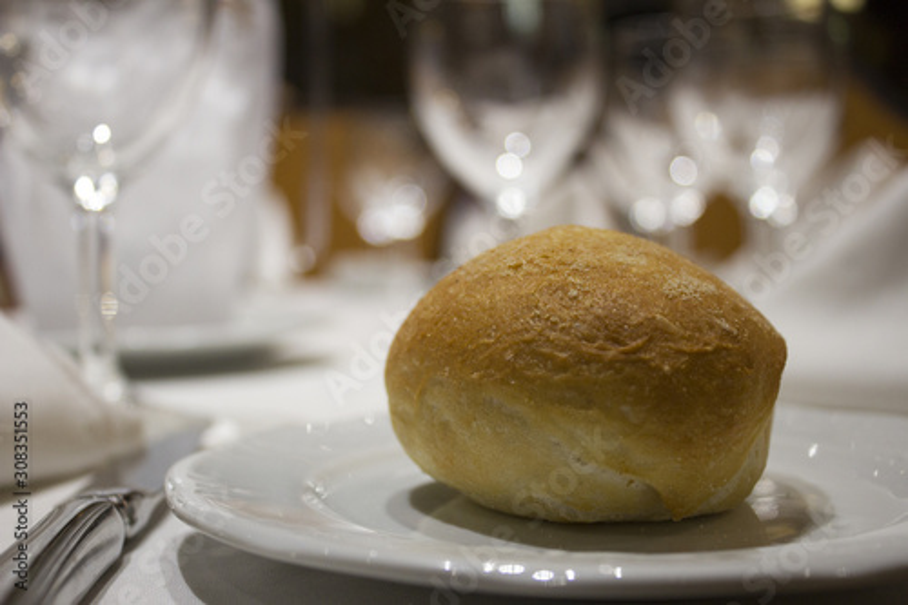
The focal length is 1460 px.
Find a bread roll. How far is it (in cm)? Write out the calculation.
Pixel: (585, 380)
Endpoints: (389, 366), (774, 398)
Span in pixels = √((774 − 389)² + (398 − 366)²) = 386 px
Actual span ≈ 10.6 cm
Distance from the camera = focal length × actual span / span in pixels = 1460 × 10.6 / 386 = 40.1 cm
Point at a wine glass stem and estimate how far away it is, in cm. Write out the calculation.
Pixel: (97, 304)
Endpoints: (91, 211), (104, 398)
Span in pixels = √((104 − 91)² + (398 − 211)²) = 187 px
Actual span ≈ 6.8 cm
Distance from the camera = focal length × actual span / span in pixels = 1460 × 6.8 / 187 = 53.1 cm
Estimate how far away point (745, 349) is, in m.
0.402
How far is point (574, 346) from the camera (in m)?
0.394
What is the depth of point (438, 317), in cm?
41.6
